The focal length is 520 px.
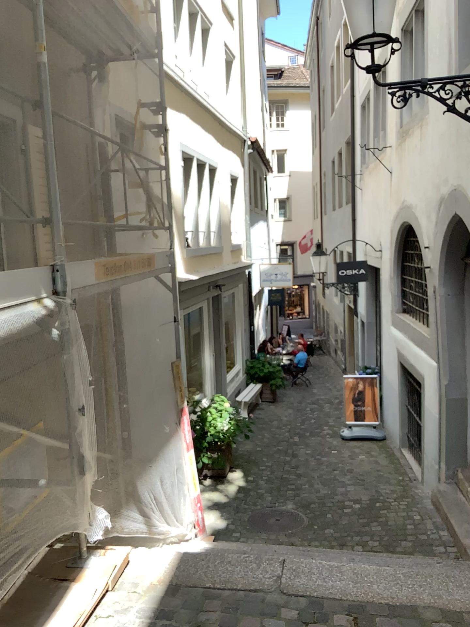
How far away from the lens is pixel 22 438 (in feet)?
7.30

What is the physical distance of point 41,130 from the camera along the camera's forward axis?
98.1 inches

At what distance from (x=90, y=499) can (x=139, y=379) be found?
1.12 m

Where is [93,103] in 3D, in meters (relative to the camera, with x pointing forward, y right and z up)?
(3.15, -0.86, 1.26)

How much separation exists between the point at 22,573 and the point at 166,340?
7.62ft

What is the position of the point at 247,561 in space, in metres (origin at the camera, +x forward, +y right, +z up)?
(2.95, 0.06, -1.41)

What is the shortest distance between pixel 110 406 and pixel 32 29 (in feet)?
7.14

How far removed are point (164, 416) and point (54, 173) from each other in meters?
2.16

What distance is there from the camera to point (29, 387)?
7.60ft

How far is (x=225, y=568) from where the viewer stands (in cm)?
288

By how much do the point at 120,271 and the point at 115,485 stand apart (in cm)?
144

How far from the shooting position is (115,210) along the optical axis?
348cm

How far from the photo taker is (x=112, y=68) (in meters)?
3.50

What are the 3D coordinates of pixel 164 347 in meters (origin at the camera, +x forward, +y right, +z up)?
(4.19, -0.58, -0.29)

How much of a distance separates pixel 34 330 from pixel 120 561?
4.68 feet

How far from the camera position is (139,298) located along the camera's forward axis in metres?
3.91

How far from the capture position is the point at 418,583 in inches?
105

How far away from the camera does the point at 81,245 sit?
294cm
